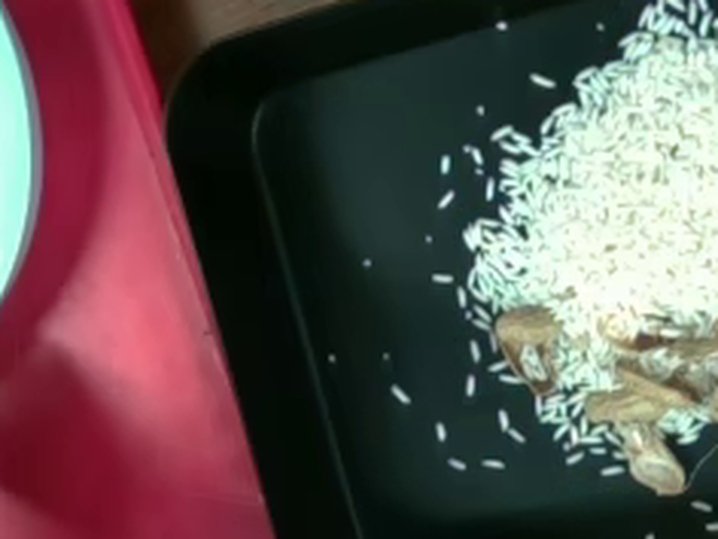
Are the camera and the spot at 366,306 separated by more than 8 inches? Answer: Yes
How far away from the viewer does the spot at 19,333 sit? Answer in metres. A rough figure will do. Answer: 0.34 metres.
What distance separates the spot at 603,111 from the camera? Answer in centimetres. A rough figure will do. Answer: Maybe 28 centimetres.
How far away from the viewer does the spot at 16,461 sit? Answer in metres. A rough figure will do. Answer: It's about 0.35 metres away.
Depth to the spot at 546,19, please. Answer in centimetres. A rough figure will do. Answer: Roughly 29 centimetres from the viewpoint.
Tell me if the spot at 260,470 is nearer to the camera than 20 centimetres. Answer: No
